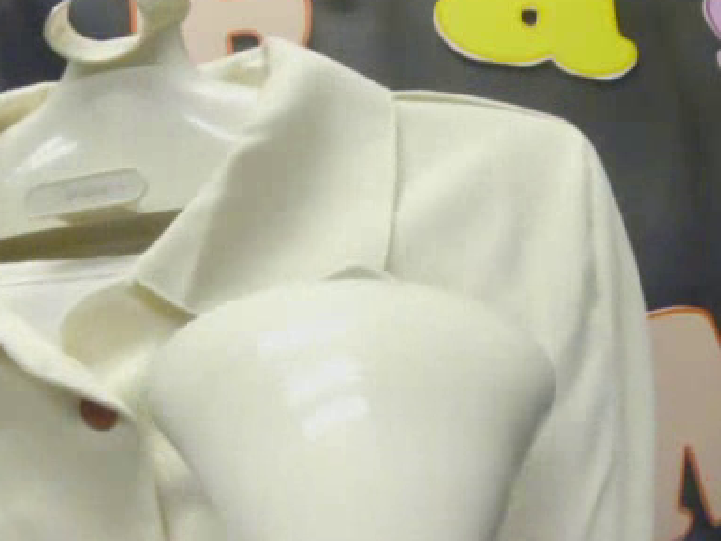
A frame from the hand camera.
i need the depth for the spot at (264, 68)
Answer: 11.4 in.
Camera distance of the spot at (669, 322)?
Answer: 24.6 in.
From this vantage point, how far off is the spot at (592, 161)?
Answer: 11.3 in.
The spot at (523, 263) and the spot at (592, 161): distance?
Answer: 3.2 in.
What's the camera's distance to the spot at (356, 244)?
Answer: 9.5 in.
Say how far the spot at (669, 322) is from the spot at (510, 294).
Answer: 18.7 in.
